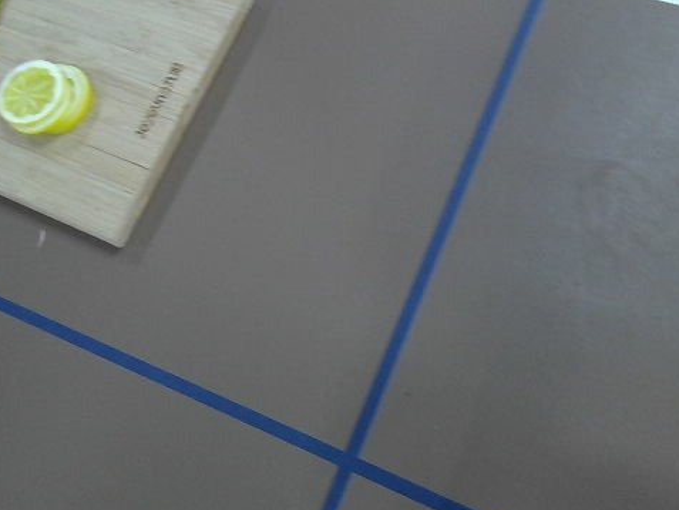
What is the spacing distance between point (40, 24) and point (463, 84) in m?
0.373

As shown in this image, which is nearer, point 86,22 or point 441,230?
point 441,230

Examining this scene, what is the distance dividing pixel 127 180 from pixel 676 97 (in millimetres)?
417

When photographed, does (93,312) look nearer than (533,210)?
No

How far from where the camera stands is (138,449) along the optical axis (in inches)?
18.61

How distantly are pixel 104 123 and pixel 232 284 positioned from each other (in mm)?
177

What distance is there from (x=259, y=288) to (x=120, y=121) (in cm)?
18.5

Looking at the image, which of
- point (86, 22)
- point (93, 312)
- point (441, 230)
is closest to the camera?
point (441, 230)

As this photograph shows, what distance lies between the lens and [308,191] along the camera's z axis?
1.659 feet

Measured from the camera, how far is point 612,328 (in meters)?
0.432

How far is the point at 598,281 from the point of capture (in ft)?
1.453

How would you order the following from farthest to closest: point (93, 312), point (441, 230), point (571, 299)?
point (93, 312) > point (441, 230) > point (571, 299)

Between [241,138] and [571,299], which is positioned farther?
[241,138]

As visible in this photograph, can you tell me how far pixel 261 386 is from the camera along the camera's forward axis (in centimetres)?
46.8

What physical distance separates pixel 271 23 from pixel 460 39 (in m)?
0.159

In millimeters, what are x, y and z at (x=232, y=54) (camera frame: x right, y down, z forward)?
(-89, -167, 555)

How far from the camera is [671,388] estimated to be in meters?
0.414

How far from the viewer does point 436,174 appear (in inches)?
19.28

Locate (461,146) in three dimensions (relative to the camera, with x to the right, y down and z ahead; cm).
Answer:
(9.2, -8.1, 49.2)

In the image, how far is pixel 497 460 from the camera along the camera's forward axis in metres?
0.421

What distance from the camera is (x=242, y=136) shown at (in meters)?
0.531

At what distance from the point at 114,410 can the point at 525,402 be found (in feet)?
0.963

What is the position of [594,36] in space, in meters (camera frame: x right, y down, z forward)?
(0.193, -0.165, 0.497)
